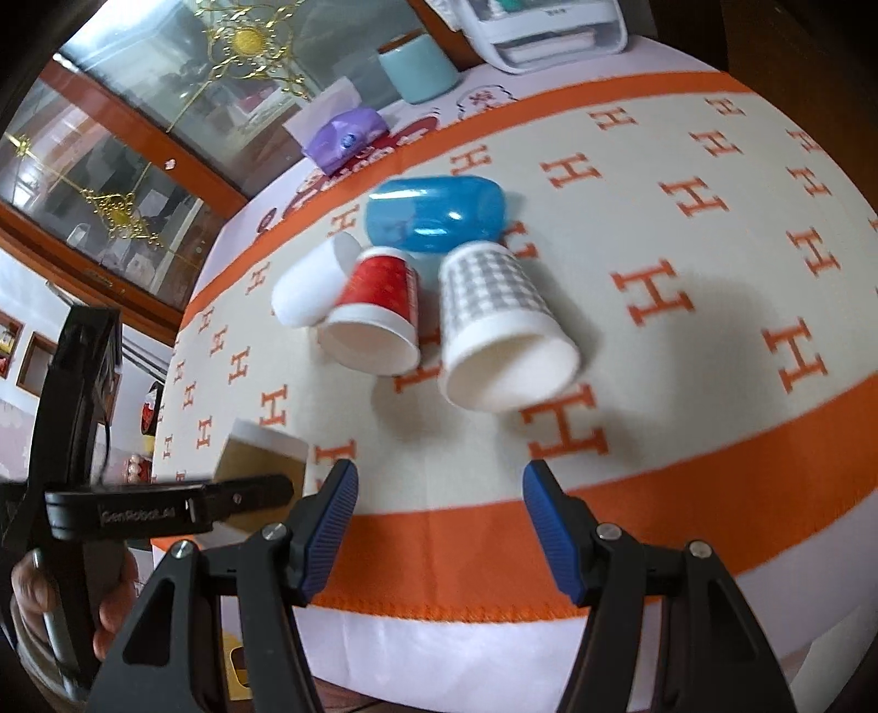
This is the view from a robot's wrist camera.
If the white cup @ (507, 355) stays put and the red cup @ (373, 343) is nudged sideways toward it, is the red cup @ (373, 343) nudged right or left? right
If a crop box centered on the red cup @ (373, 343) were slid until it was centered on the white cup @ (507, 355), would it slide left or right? right
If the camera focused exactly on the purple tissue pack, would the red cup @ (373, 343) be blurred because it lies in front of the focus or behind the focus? in front of the focus
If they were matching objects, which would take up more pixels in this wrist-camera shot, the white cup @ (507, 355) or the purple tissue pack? the white cup
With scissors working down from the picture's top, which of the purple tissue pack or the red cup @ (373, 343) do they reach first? the purple tissue pack
